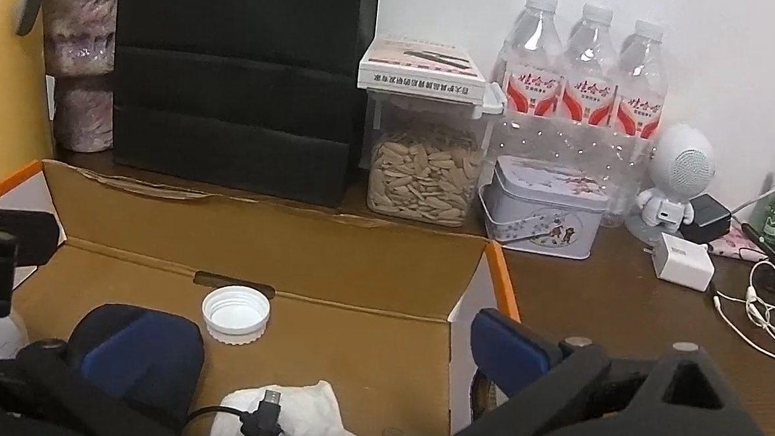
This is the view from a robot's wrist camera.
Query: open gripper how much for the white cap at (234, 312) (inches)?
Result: 1.6 inches
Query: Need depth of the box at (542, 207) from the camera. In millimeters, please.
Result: 401 millimeters
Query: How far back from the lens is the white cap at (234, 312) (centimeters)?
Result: 29.1 centimeters
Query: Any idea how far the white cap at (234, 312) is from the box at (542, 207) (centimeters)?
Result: 27.7 centimeters
